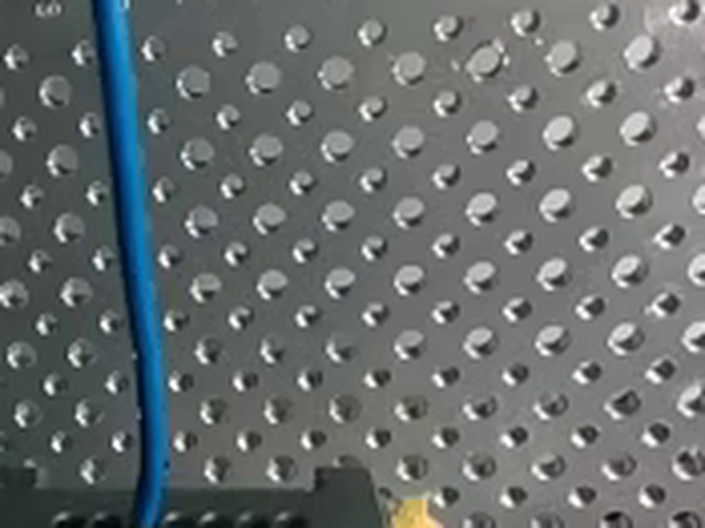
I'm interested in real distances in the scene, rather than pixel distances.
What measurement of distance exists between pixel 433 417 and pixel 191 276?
8.5cm

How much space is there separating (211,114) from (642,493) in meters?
0.17

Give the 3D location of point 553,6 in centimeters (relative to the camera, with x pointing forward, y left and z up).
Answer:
(34.1, -5.2, 6.7)

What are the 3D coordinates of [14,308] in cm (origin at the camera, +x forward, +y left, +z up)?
(36.2, 10.3, -1.3)

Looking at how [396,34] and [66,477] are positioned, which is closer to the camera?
[396,34]

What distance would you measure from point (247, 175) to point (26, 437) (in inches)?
4.36

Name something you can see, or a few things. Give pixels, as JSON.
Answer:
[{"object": "cable", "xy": [126, 199]}]

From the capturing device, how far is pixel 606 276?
0.36m

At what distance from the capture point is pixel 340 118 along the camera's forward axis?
13.70 inches

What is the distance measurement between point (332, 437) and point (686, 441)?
0.10 m

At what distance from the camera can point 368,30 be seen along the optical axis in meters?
0.34

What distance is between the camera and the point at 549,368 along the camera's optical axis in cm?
36.9

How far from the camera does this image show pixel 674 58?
0.34 meters

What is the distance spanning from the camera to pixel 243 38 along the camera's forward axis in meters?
0.34

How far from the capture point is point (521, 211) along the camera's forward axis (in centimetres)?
35.6

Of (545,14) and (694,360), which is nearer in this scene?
(545,14)

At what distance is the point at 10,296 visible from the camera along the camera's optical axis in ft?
1.19
